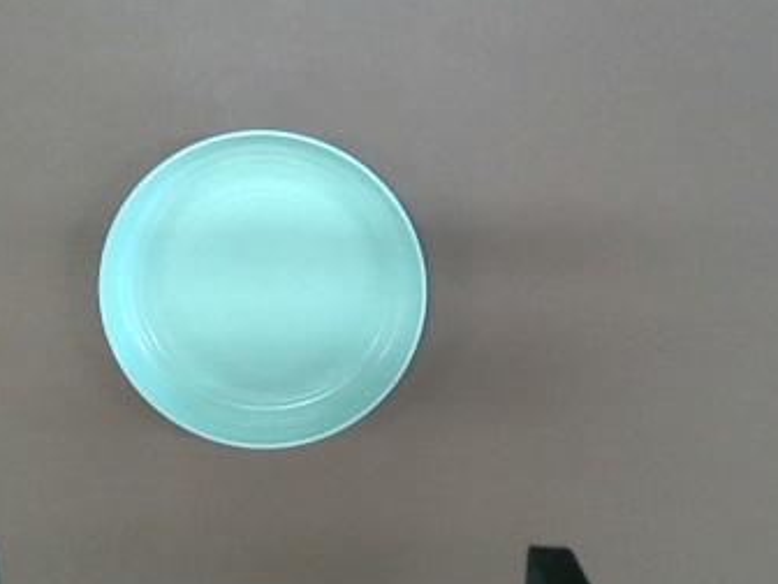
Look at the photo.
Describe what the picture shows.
An empty, round, light turquoise plate sits on a plain greyish-brown surface, with a small dark object poking in at the bottom edge.

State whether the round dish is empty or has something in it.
The dish is empty.

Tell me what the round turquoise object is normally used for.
Serving or holding food

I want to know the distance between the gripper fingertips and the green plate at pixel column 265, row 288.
It measures 404 mm.

